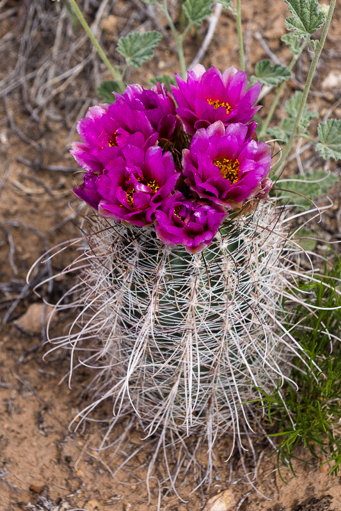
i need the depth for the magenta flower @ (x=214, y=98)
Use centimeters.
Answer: ~37.2cm.
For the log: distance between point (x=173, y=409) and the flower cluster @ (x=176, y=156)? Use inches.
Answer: ~6.1in.
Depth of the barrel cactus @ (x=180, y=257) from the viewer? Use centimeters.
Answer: ~36.6cm.
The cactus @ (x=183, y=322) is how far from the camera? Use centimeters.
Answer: ~39.0cm.
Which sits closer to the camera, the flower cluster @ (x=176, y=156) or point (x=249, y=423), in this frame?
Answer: The flower cluster @ (x=176, y=156).
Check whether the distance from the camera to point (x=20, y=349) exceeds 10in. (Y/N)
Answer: Y.
